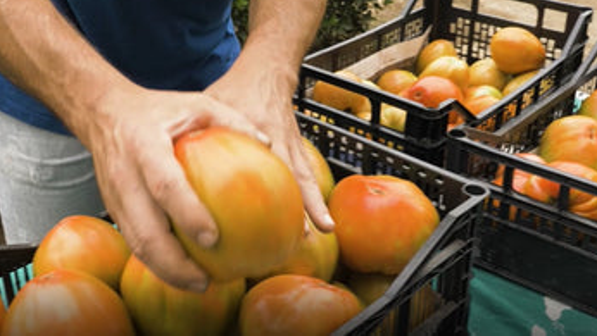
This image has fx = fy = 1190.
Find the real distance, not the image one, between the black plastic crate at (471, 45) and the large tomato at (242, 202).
around 1.25 meters
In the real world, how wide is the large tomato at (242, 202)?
around 0.11 meters
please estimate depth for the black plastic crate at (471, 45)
around 2.01 meters
